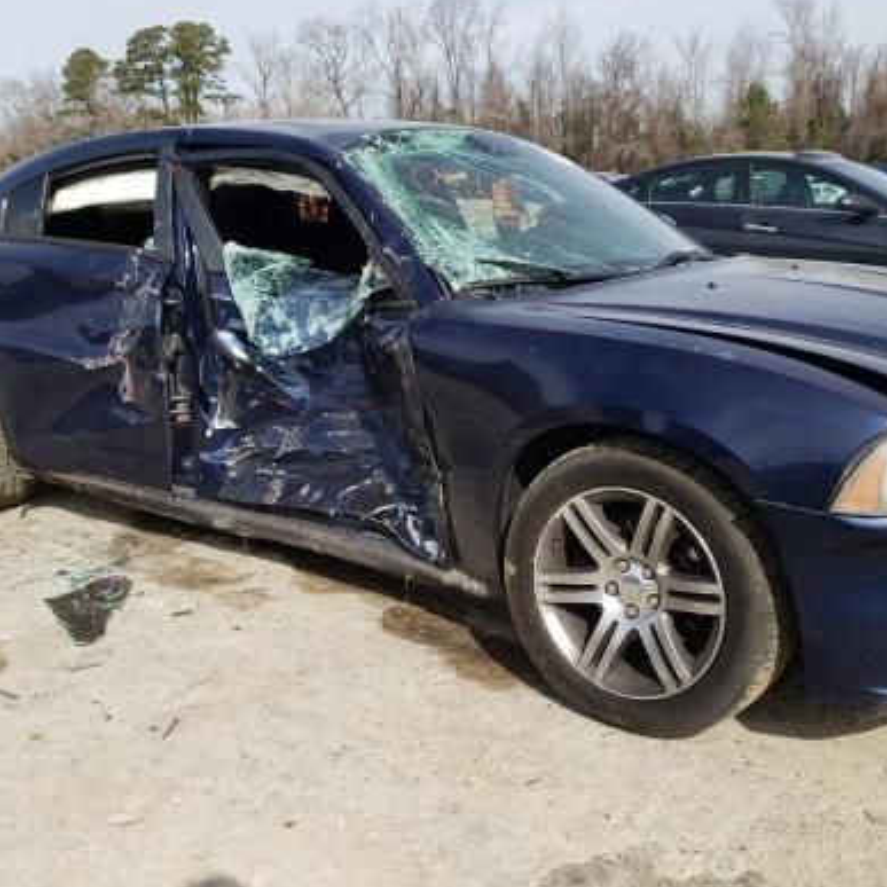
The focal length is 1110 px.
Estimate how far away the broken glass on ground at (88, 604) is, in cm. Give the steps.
Edges: (61, 626), (129, 579)
Real size ≈ 28.2 cm
Apparent size = √((129 - 61)² + (626 - 579)²) = 83 px
Depth = focal length × real size / apparent size = 1110 × 28.2 / 83 = 377.1 cm
